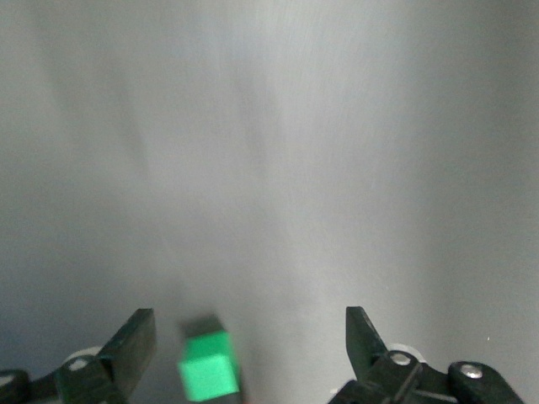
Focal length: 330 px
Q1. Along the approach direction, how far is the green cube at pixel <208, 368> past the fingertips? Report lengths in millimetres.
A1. 88 millimetres along the approach axis.

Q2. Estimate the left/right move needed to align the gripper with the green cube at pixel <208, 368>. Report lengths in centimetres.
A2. Something like 4.1 centimetres left.

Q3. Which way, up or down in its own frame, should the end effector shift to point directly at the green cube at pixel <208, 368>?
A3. It's down.

